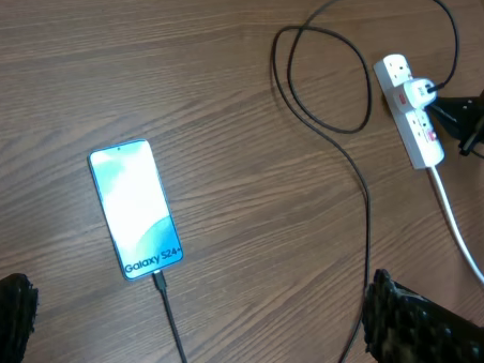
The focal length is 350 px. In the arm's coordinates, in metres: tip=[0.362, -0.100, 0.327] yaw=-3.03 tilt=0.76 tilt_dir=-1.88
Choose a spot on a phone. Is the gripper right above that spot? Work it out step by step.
Phone: pixel (130, 187)
Going straight down, the gripper lands at: (97, 258)
Offset right in the picture ≈ 0.031 m
Offset up in the picture ≈ 0.084 m
Picture right, in the arm's axes = (cos(yaw), sin(yaw)) = (cos(-3.03), sin(-3.03)) = (-0.994, -0.111)
Picture up, in the arm's axes = (-sin(yaw), cos(yaw)) = (0.111, -0.994)
Move = offset right · picture right + offset up · picture up = 0.031 · (-0.994, -0.111) + 0.084 · (0.111, -0.994) = (-0.021, -0.087) m
New position = tip + move = (0.362, -0.100) + (-0.021, -0.087) = (0.341, -0.187) m
Distance to move = √((-0.021)² + (-0.087)²) = 0.089 m
Lined up (within 0.02 m)? 0.089 ≥ 0.02, so no
